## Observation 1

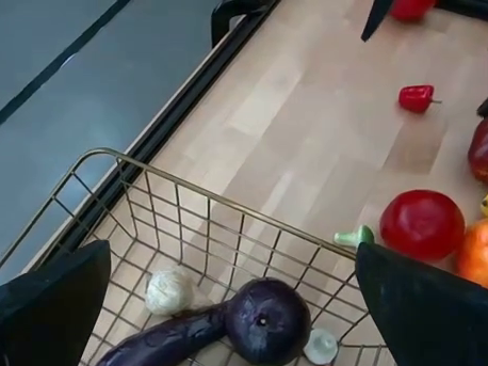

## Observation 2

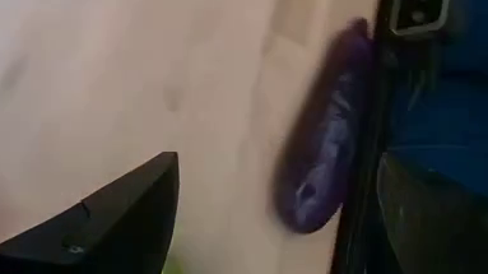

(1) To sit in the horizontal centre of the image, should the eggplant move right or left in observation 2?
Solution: left
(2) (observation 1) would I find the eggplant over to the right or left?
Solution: left
